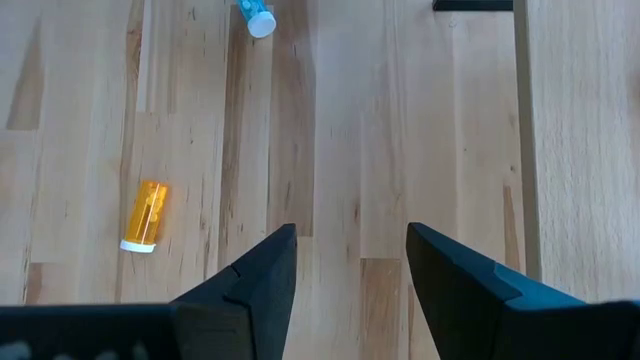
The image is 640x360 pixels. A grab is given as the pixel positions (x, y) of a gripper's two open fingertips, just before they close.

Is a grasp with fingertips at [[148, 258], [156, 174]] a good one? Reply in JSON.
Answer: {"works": true}

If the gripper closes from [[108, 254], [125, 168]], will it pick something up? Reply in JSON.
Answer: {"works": false, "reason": "misses"}

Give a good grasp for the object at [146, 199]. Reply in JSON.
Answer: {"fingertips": [[143, 260], [145, 173]]}

